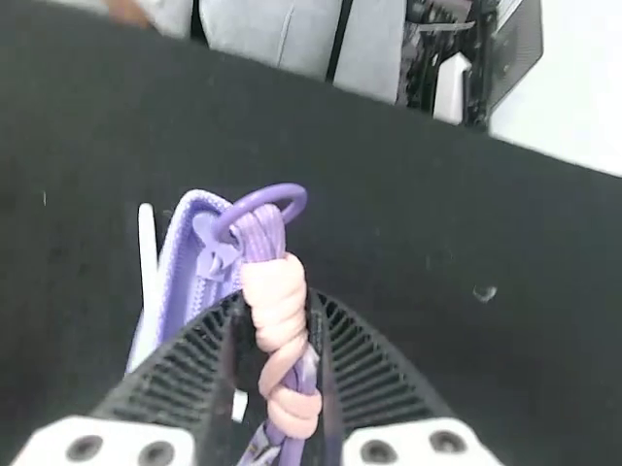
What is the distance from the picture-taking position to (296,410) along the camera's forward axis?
5.03 inches

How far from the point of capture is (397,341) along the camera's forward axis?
1.191ft

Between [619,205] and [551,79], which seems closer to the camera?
[619,205]

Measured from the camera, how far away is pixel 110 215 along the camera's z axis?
36.6 centimetres

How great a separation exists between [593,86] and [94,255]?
881 mm

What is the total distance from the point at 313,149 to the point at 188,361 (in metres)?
0.334

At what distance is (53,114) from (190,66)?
0.130 m

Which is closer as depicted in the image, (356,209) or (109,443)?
(109,443)

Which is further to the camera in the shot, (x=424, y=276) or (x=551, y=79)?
(x=551, y=79)

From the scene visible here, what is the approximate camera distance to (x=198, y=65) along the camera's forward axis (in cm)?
42.8

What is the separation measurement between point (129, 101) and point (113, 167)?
69 millimetres

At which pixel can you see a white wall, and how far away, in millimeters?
[574,78], 863 millimeters

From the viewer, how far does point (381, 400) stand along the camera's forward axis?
0.089 meters

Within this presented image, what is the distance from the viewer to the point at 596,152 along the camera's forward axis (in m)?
0.773

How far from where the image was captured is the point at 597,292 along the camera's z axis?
1.333 feet

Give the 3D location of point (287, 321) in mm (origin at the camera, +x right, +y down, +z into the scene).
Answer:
(-5, 26, 124)

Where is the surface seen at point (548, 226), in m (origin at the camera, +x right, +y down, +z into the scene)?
(0.232, -0.001, 0.423)

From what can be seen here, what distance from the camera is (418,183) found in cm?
41.8

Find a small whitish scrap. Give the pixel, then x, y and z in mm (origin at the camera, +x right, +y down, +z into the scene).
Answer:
(483, 293), at (157, 58, 389)
